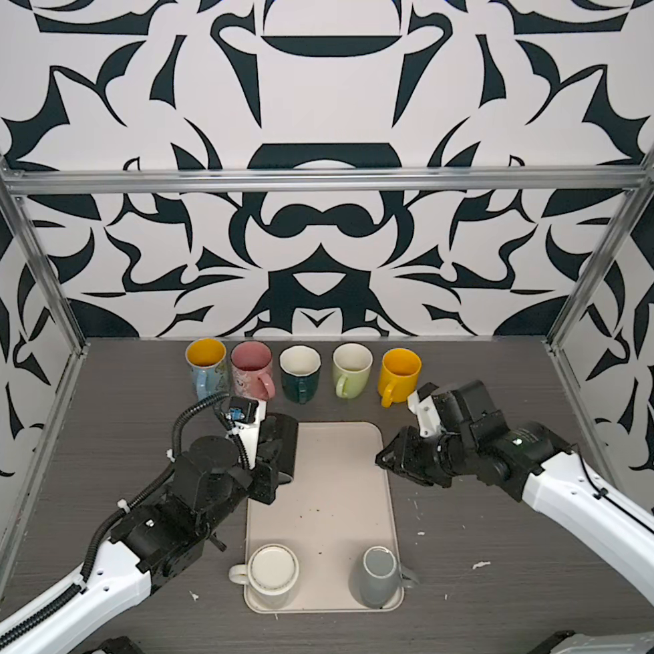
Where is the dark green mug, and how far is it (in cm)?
(299, 366), 108.9 cm
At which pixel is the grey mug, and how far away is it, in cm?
(382, 575), 77.6 cm
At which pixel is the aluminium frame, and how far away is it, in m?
(21, 182), 0.953 m
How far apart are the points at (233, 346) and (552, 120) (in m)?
0.714
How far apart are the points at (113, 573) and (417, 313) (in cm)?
93.4
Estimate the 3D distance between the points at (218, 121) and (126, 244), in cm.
33.3
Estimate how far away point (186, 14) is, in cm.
76.6
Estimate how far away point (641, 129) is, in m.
0.898
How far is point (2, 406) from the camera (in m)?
0.986
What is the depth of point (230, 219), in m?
1.040
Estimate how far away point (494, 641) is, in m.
0.813
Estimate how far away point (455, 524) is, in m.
0.943
